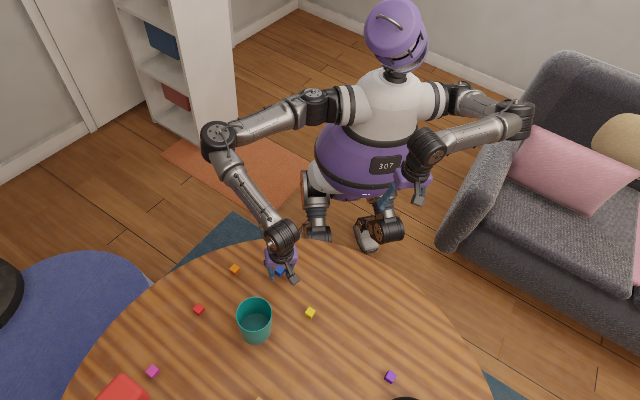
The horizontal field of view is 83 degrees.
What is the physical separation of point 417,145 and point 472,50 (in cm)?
274.1

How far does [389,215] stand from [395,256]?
415 mm

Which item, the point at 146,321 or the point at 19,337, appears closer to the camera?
the point at 146,321

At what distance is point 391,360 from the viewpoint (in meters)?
1.003

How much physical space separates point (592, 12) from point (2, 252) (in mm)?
3836

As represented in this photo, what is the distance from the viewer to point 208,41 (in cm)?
195.1

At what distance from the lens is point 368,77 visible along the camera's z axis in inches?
45.47

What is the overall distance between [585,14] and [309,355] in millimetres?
2942

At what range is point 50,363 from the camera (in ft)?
4.351

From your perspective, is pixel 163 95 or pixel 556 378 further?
pixel 163 95

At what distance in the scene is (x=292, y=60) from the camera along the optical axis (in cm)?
312.9

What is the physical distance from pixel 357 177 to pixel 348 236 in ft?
2.758

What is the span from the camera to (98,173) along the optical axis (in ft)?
7.200

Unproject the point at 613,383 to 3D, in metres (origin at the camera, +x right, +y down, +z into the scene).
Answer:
(1.419, 0.887, 1.766)

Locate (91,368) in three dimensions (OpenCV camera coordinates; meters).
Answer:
(-0.572, 0.422, 0.915)

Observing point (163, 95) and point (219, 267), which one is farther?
point (163, 95)

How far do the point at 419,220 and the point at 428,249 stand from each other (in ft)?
0.663

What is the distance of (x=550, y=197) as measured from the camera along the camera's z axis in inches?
70.77

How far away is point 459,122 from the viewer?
2.859 metres

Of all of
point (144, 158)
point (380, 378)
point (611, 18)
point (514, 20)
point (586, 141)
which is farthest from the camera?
point (514, 20)

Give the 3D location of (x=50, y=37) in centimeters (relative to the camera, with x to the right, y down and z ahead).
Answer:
(-140.2, -84.5, 190.0)

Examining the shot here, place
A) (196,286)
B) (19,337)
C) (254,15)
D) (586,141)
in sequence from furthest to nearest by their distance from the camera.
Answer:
(254,15)
(586,141)
(19,337)
(196,286)

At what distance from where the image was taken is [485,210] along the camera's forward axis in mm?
1647
